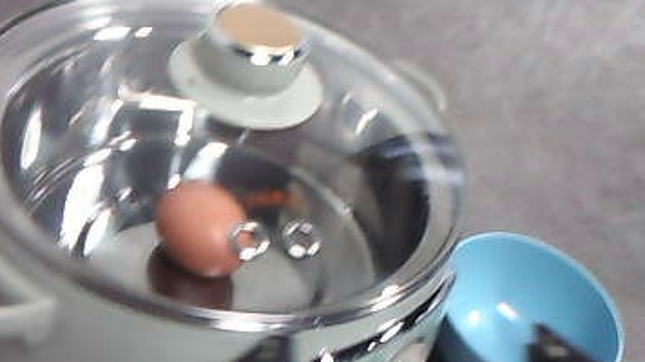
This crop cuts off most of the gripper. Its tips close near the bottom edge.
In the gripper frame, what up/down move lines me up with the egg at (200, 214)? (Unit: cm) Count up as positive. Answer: -8.8
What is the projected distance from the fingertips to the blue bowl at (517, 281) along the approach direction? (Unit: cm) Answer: 36.8
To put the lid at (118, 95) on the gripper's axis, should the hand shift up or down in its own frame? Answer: down
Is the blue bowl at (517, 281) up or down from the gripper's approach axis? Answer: down
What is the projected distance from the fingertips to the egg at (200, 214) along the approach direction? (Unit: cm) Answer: 27.3
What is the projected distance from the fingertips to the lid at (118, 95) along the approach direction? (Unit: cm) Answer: 30.5
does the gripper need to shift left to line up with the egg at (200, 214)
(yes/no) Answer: Yes
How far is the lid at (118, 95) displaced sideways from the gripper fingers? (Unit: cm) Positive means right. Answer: -15.3
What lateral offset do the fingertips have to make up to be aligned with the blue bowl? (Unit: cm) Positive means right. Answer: +6.9
